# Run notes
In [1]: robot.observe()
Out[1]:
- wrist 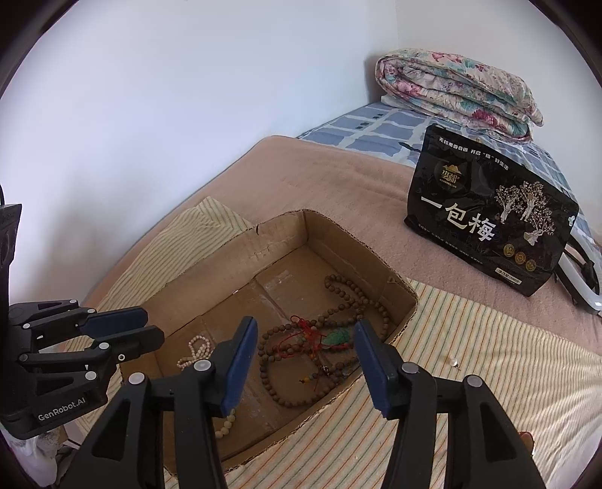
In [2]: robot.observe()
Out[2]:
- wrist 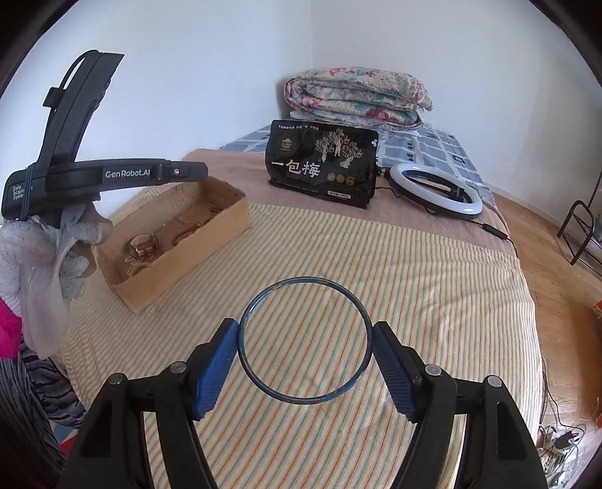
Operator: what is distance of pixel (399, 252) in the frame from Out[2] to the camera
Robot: About 34.6 centimetres.
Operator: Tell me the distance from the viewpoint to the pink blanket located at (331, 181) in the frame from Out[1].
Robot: About 40.4 centimetres.
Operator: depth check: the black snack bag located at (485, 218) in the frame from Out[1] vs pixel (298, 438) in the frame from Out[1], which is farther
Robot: The black snack bag located at (485, 218) in the frame from Out[1].
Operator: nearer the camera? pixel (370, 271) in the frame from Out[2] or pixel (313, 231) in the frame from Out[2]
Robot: Pixel (370, 271) in the frame from Out[2].
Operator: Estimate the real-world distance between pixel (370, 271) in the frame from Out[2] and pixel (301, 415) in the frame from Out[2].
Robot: About 21.2 centimetres.
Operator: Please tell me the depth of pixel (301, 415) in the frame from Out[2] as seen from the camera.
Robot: About 19.5 centimetres.
